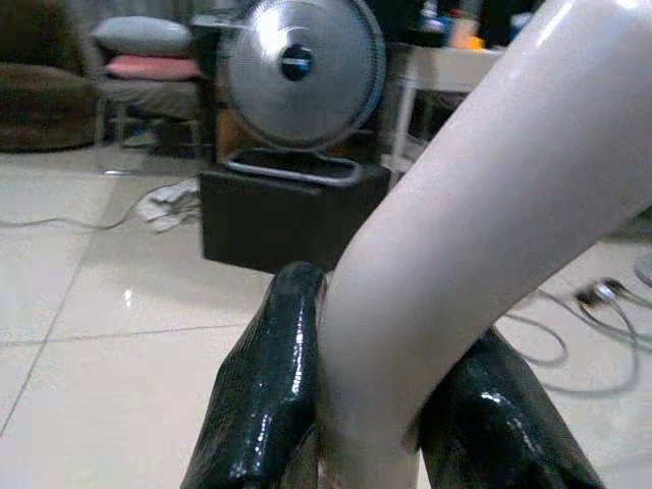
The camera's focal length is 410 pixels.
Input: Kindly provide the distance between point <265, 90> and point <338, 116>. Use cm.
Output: 19.2
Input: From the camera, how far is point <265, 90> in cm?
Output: 101.5
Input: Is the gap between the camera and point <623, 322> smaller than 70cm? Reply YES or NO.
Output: NO.
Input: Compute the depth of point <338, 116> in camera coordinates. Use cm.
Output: 102.2
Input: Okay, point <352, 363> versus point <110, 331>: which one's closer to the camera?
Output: point <352, 363>
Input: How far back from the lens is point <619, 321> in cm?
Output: 110.0
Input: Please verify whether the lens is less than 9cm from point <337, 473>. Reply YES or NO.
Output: YES.
